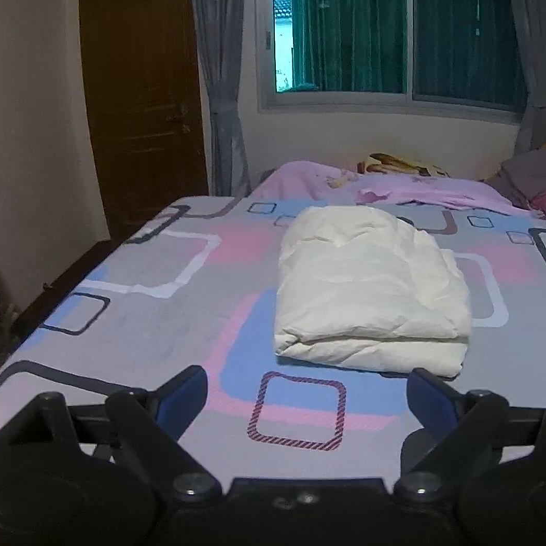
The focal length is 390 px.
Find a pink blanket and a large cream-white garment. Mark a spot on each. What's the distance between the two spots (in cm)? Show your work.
Pink blanket: at (298, 178), depth: about 144.6 cm
Large cream-white garment: at (371, 295), depth: about 40.3 cm
Gap across the image: about 42.5 cm
Depth gap = 144.6 - 40.3 = 104.3 cm
Total distance = sqrt(gap across the image^2 + depth gap^2) = sqrt(42.5^2 + 104.3^2) = 112.6 cm
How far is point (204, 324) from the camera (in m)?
0.55
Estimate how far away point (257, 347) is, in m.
0.51
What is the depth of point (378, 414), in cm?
39.2
